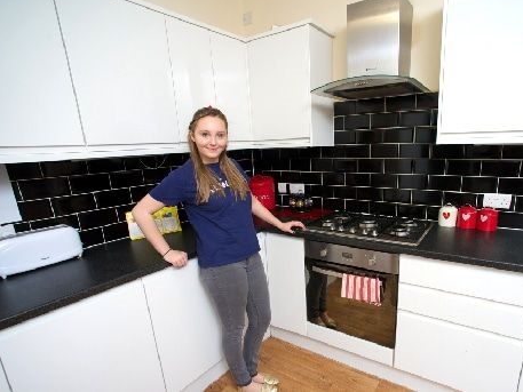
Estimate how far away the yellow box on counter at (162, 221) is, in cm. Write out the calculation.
Opposite edges: (127, 226), (178, 217)
Physical size ~ 32.9 cm
Apparent size = sqrt((178 - 127)**2 + (226 - 217)**2) = 52 px
Focal length ~ 290 px
Depth = focal length * physical size / apparent size = 290 * 32.9 / 52 = 183.5 cm
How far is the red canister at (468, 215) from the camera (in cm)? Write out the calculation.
Opposite edges: (466, 204), (466, 229)
Physical size ~ 13.8 cm
Apparent size = 229 - 204 = 25 px
Depth = focal length * physical size / apparent size = 290 * 13.8 / 25 = 160.1 cm
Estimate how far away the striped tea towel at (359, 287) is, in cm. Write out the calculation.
Opposite edges: (341, 286), (381, 292)
Physical size ~ 21.2 cm
Apparent size = sqrt((381 - 341)**2 + (292 - 286)**2) = 40 px
Depth = focal length * physical size / apparent size = 290 * 21.2 / 40 = 153.7 cm
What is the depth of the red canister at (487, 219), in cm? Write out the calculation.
Opposite edges: (487, 207), (487, 232)
Physical size ~ 13.0 cm
Apparent size = 232 - 207 = 25 px
Depth = focal length * physical size / apparent size = 290 * 13.0 / 25 = 150.8 cm
